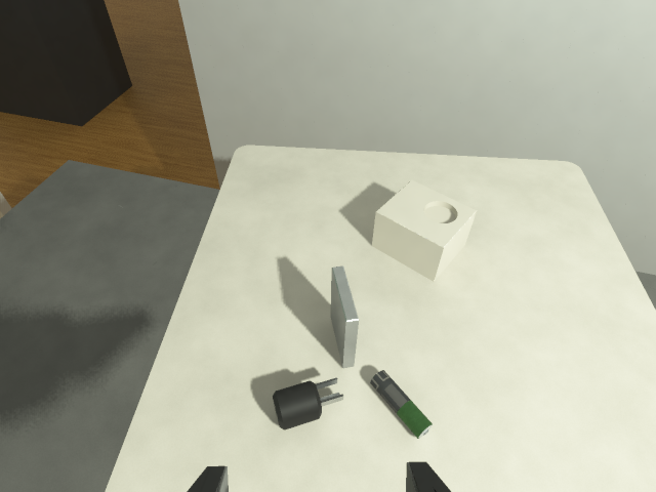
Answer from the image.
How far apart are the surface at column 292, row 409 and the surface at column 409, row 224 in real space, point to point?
183 millimetres
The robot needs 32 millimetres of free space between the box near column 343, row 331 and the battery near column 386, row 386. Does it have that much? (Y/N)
N
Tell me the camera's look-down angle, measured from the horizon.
47 deg
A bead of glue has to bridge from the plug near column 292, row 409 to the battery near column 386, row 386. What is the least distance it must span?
25 millimetres
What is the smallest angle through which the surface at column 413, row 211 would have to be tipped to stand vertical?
90 deg
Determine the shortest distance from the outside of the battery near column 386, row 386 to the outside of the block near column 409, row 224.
106 millimetres
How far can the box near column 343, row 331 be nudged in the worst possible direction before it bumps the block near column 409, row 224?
83 millimetres
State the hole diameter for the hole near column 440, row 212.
30 millimetres
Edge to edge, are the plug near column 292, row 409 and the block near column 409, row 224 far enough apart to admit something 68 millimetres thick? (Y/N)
Y
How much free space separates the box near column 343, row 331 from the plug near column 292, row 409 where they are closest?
19 millimetres
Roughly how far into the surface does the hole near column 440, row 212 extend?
6 millimetres
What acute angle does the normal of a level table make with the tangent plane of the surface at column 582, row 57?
0 deg
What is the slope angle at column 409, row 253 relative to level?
90 deg
